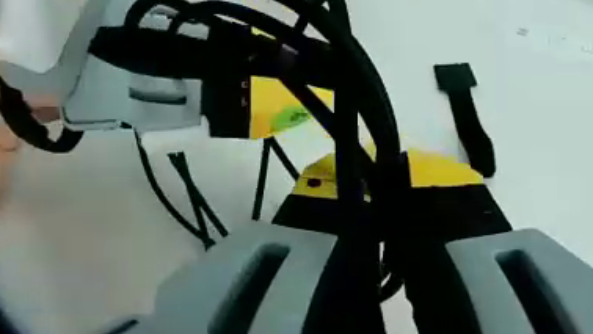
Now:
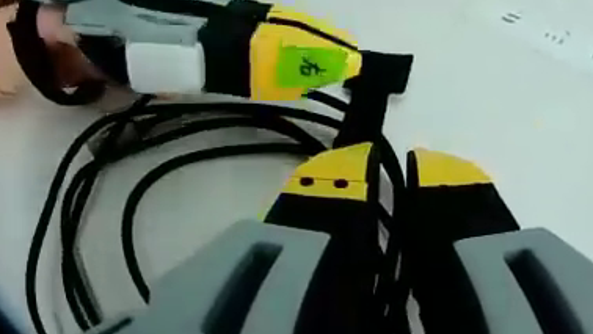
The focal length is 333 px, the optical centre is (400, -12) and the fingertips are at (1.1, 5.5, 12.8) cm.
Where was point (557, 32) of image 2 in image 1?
[537, 34]
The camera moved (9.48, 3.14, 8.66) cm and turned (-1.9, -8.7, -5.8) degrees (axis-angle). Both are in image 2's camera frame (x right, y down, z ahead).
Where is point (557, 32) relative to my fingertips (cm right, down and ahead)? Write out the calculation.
Same point in image 1: (537, 34)
Lens distortion: too large to triangulate
Depth ≈ 23.8 cm
Right of the camera ≈ 12.3 cm
Down from the camera ≈ 3.4 cm
Offset = (right, down, depth) − fingertips = (12.3, 3.4, 23.8) − (1.1, 5.5, 12.8) = (11.2, -2.1, 11.0) cm
Is that point where the fingertips would close? no
